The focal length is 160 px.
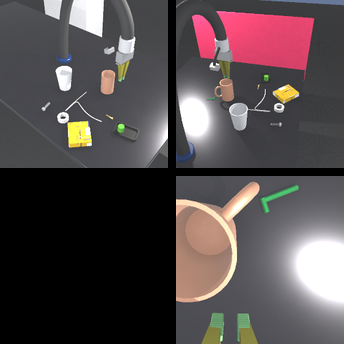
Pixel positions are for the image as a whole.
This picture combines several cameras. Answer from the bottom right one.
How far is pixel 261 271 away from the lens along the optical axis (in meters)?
0.223

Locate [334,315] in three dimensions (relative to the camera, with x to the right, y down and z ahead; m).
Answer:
(0.106, 0.080, 0.262)

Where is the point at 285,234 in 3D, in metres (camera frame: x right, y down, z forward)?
(0.031, -0.033, 0.212)

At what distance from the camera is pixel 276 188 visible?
192 millimetres

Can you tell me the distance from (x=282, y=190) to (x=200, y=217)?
10.5 centimetres

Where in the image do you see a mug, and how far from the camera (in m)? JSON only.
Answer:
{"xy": [188, 246], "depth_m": 0.185}

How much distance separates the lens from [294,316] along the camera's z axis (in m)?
0.253

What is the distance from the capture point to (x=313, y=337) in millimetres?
270

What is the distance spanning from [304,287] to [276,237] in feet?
0.279

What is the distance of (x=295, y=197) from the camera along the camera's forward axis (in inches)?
7.84

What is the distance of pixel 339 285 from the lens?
0.247 metres

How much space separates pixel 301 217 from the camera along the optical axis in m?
0.208

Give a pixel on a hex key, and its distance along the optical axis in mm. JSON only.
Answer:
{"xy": [276, 195], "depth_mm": 190}

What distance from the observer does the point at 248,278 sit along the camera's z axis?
224 mm
